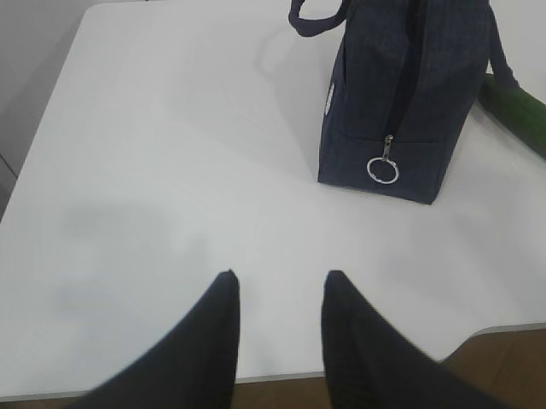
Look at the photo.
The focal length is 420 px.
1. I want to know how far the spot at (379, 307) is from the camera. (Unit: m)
The spot at (379, 307) sits about 0.264 m away.
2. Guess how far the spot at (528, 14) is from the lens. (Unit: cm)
Approximately 48.1 cm.
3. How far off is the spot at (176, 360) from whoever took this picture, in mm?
Somewhere near 75 mm.
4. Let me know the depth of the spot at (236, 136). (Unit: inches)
Looks like 14.4 in.
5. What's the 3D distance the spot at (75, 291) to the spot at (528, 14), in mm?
Roughly 537 mm.
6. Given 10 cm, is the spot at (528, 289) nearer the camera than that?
No
